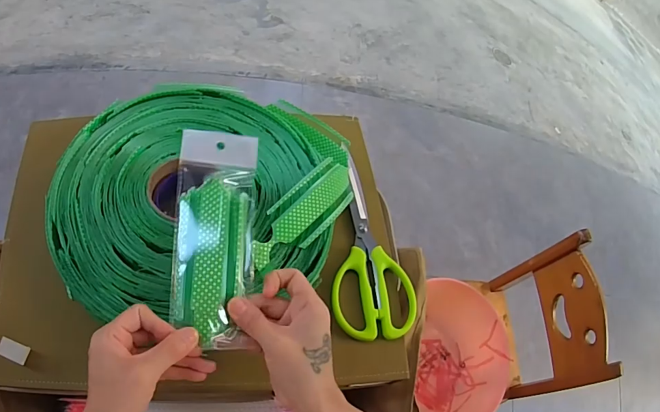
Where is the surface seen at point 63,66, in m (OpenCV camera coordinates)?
(-0.795, -0.482, 1.077)

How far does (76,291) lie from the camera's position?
0.320 meters

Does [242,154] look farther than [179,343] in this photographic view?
Yes

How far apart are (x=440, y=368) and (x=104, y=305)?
22.45 inches

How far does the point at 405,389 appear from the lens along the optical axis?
0.455 meters

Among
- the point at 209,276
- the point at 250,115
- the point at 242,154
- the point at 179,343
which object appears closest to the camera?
the point at 179,343

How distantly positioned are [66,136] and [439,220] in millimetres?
949

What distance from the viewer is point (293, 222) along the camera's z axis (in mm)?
411

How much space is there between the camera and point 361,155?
1.802 ft

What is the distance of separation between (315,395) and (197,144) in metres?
0.237

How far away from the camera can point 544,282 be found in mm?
679

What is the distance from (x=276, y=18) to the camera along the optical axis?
144.4cm

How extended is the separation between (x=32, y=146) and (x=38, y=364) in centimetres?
27.7

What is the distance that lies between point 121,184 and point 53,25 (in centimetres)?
129.3

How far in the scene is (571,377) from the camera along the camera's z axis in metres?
0.591

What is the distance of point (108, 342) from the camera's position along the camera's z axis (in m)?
0.261

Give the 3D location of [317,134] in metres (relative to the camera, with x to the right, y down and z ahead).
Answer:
(-0.013, -0.084, 0.496)

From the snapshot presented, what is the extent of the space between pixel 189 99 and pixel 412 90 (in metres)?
1.112

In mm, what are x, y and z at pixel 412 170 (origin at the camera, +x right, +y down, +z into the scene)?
(246, -107, 1217)

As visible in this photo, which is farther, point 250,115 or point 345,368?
point 250,115

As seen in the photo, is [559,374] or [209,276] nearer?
[209,276]

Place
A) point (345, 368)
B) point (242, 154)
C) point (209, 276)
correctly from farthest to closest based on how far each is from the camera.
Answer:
point (345, 368) > point (242, 154) > point (209, 276)

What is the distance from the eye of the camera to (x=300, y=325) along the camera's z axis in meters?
0.311
